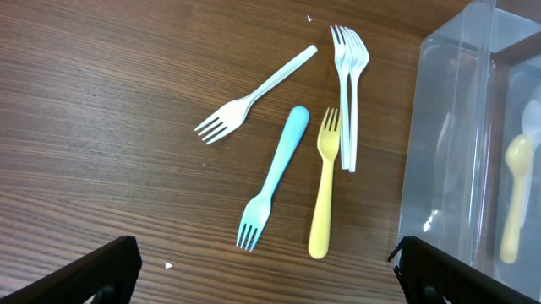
Query: gap between jaw tips and the white fork @ x=226, y=119?
A. 14.1 inches B. 8.0 inches
Result: B
Query: What lateral correction lines the TCP up with the yellow fork @ x=330, y=130?
A. 2.6 inches to the right B. 2.6 inches to the left
Result: A
Query: How far should the hand move laterally to line up with the blue fork @ x=256, y=214? [inches]
Result: 0.6 inches to the left
Query: How far must I push the gripper forward so the fingertips line up with the blue fork @ x=256, y=214?
A. 8.4 inches B. 4.2 inches C. 6.0 inches
Result: C
Query: Is the yellow fork @ x=330, y=130 beyond where the jaws end up after a 5.2 inches advance along their pointing direction?
A. Yes B. No
Result: A
